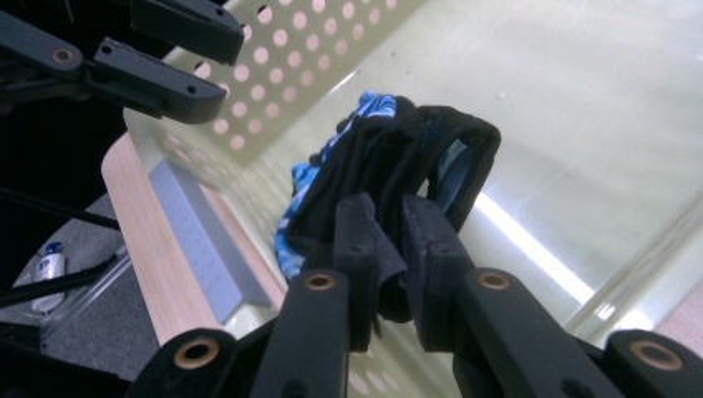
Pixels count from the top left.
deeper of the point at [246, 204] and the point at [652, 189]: the point at [246, 204]
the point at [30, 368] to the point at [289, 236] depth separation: 206 millimetres
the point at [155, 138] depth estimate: 154 millimetres
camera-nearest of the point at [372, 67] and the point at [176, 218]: the point at [176, 218]
